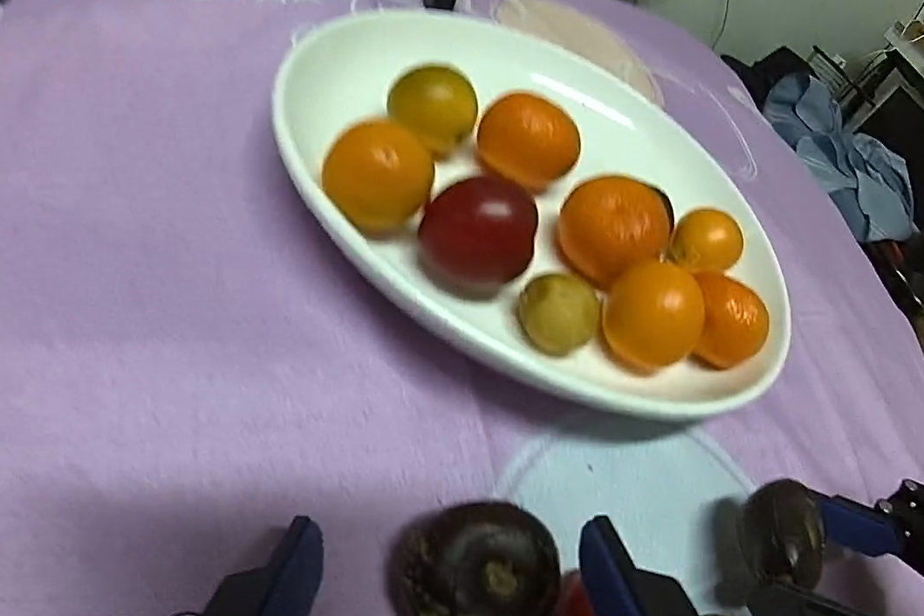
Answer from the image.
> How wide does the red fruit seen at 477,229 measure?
~1.4 inches
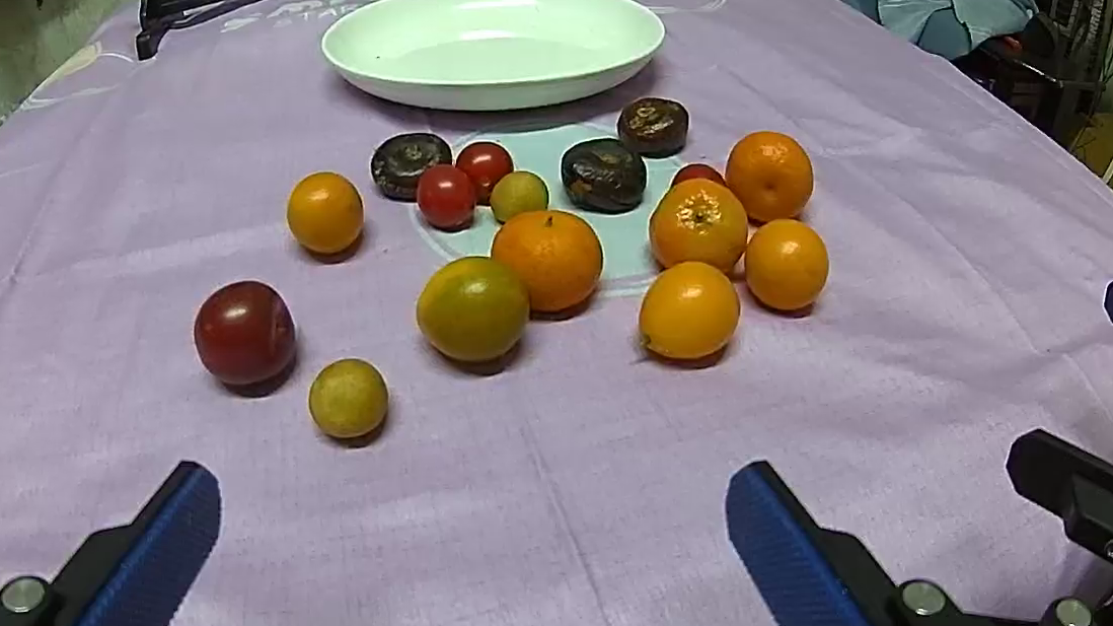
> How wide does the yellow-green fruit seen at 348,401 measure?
~1.0 inches
